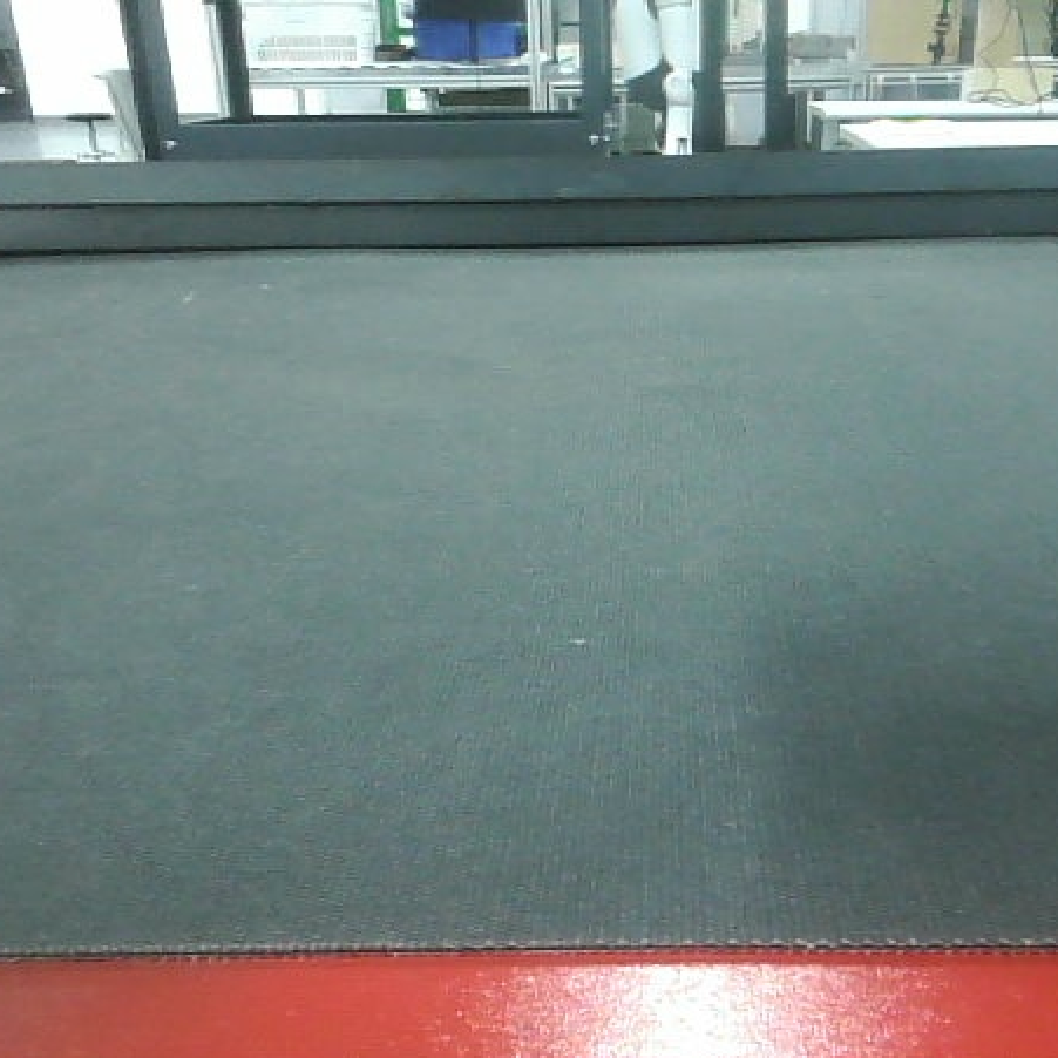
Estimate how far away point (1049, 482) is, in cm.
51.6
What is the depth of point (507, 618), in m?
0.408
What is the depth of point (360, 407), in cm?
64.5
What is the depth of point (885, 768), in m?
0.317
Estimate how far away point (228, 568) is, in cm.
45.0
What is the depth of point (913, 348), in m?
0.722
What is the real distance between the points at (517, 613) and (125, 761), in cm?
13.7
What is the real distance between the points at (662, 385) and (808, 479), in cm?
17.8
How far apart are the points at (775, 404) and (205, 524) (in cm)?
30.8
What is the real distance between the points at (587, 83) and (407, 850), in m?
1.742
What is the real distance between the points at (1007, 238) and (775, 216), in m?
0.210
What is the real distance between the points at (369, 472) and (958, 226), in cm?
70.9
